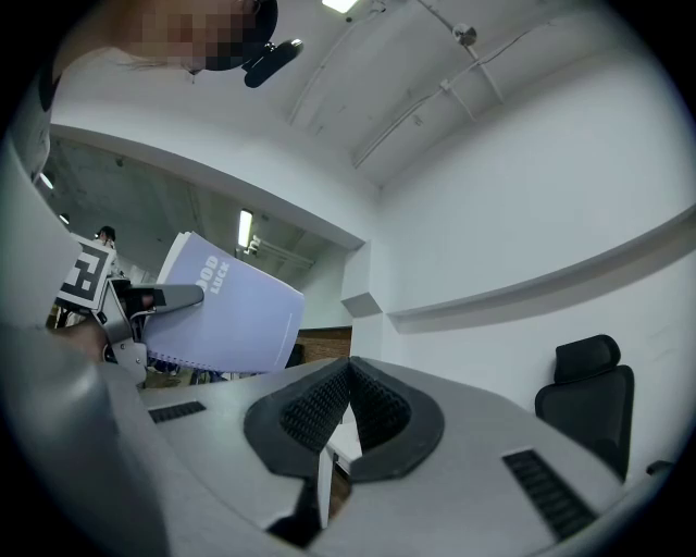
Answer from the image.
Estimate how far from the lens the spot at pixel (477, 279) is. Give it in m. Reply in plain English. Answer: The image puts the spot at pixel (477, 279) at a depth of 0.76 meters.
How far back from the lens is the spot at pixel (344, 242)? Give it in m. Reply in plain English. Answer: The camera sees the spot at pixel (344, 242) at a depth of 1.57 meters.
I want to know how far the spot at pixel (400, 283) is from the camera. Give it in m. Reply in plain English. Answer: The range from the camera to the spot at pixel (400, 283) is 1.25 meters.
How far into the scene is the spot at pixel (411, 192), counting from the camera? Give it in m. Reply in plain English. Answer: The spot at pixel (411, 192) appears at a camera distance of 1.47 meters.
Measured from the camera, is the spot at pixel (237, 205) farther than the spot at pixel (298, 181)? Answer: yes
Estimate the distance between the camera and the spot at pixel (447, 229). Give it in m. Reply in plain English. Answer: Seen from the camera, the spot at pixel (447, 229) lies at a depth of 1.02 meters.
